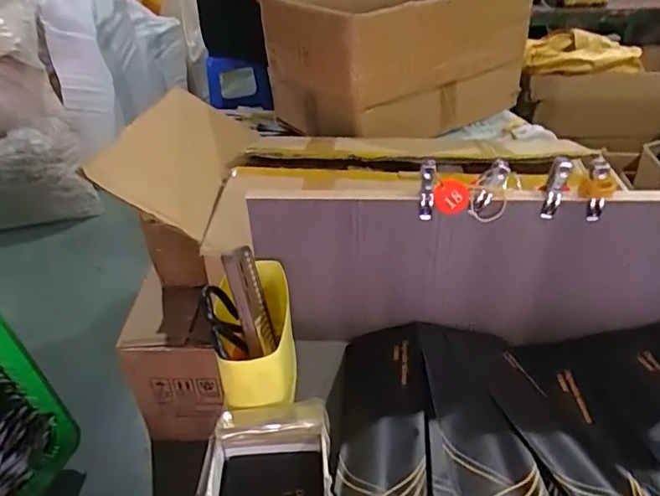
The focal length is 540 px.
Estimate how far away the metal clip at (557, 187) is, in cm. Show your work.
Opposite edges: (565, 157), (542, 219)
Actual size ≈ 6.4 cm
Apparent size = √((565 − 542)² + (219 − 157)²) = 66 px
Distance from the camera = focal length × actual size / apparent size = 540 × 6.4 / 66 = 52.4 cm
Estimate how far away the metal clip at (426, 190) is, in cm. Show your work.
Opposite edges: (429, 159), (424, 221)
Actual size ≈ 6.2 cm
Apparent size = √((429 − 424)² + (221 − 159)²) = 62 px
Distance from the camera = focal length × actual size / apparent size = 540 × 6.2 / 62 = 54.0 cm
